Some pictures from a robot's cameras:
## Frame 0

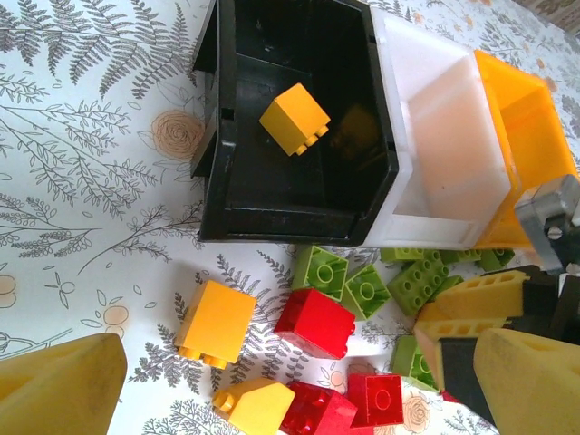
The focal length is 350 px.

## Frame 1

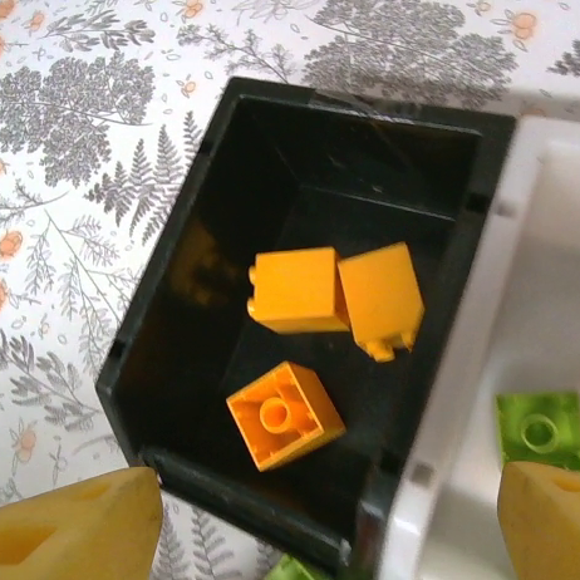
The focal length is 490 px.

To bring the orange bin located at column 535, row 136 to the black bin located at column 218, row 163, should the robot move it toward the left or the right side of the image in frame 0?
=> left
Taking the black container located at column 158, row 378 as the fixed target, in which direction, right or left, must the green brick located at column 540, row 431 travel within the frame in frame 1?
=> left
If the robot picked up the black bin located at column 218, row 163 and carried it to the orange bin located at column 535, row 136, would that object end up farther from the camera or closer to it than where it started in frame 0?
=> farther
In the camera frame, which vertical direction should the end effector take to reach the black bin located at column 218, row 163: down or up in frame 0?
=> up
